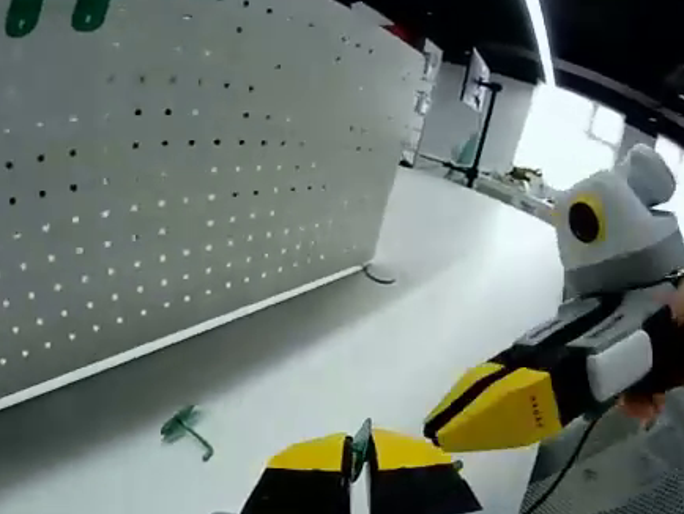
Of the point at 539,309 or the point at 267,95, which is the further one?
the point at 539,309

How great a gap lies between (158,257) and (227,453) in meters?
0.178

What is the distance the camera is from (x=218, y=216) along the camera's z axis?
30.4 cm

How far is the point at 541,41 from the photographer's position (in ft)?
8.768

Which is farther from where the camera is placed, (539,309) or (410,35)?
(410,35)

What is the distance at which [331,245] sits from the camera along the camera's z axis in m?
0.476

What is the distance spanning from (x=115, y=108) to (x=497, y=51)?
212.91 inches

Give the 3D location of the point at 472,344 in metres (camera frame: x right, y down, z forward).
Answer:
(0.183, 0.122, 0.434)

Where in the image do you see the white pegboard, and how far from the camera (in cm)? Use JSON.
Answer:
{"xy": [161, 172], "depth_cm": 23.9}

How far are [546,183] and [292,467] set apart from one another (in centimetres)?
489.1

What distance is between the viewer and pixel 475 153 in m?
1.945

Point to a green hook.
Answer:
[358, 446]

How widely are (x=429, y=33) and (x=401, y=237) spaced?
4.647 meters

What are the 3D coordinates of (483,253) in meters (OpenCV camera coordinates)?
(0.368, -0.013, 0.820)

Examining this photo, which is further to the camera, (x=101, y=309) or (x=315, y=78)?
(x=315, y=78)

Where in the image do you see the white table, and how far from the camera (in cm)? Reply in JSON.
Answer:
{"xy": [317, 346], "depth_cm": 36.9}

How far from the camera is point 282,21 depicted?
250mm

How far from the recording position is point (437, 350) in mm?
408

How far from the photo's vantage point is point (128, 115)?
0.633ft

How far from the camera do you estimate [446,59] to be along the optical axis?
4391mm
